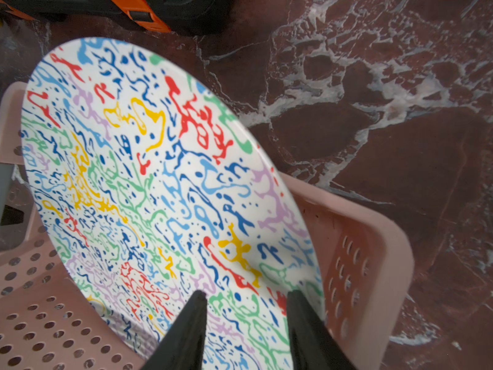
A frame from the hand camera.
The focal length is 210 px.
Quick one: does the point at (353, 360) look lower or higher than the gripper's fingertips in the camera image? Lower.
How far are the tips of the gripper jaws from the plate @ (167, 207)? Approx. 7 cm.
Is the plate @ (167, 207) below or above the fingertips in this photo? Above.
